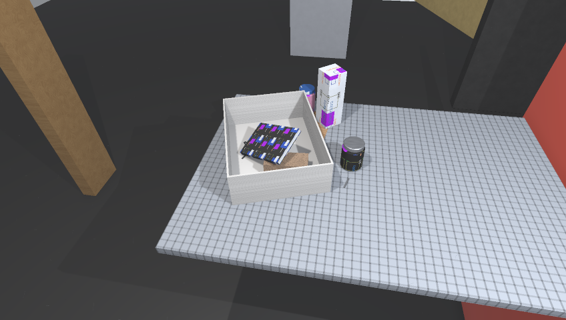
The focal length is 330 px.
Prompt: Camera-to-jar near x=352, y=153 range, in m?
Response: 1.029

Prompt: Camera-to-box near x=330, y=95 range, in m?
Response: 1.155

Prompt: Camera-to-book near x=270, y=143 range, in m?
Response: 1.073

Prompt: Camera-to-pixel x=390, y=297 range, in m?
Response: 1.681

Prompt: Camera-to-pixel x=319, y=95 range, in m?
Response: 1.204

